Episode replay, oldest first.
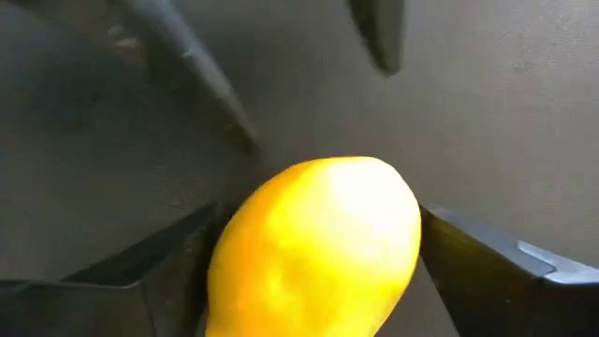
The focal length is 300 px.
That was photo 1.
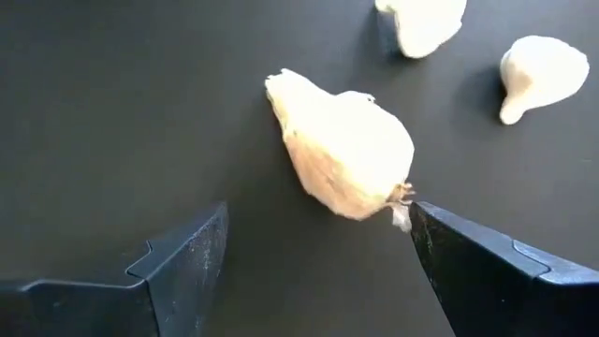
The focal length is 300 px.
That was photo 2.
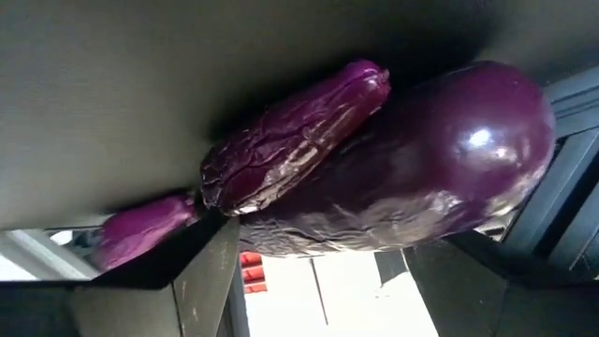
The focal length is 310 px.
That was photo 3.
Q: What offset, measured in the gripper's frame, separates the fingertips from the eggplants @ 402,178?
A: Right by 1.2 cm, up by 3.2 cm, back by 3.7 cm
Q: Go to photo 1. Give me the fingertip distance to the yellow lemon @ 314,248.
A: Approximately 3.9 cm
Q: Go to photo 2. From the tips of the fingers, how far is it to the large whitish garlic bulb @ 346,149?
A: Approximately 3.0 cm
